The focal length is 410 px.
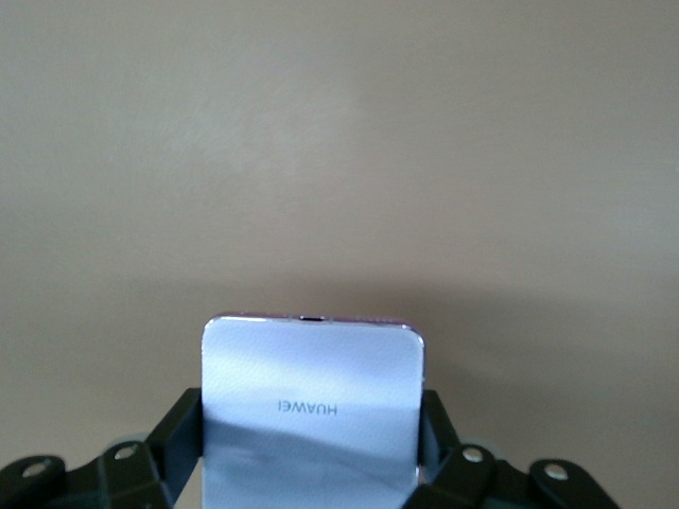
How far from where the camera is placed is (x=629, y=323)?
243mm

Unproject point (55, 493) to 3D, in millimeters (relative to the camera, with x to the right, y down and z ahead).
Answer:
(-70, 58, 100)

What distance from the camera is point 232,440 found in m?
0.14

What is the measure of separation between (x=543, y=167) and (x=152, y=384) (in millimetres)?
268

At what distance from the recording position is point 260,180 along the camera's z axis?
0.24 metres

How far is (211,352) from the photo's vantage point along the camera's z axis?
138 mm

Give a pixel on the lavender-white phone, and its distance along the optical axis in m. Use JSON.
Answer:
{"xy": [311, 409], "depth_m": 0.136}

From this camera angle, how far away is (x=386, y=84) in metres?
0.23

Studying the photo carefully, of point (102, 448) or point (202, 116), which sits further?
point (102, 448)

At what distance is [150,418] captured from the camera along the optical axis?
255mm

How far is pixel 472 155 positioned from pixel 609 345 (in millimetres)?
141

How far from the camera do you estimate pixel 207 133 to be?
0.24 metres

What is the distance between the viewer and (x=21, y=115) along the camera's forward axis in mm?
238

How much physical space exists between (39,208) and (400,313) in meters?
0.23

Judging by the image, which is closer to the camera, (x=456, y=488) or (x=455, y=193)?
(x=456, y=488)

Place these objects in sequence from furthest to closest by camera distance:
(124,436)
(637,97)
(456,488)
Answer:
(124,436), (637,97), (456,488)

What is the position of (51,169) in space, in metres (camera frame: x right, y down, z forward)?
(-0.172, -0.052, 0.241)

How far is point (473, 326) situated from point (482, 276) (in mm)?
30
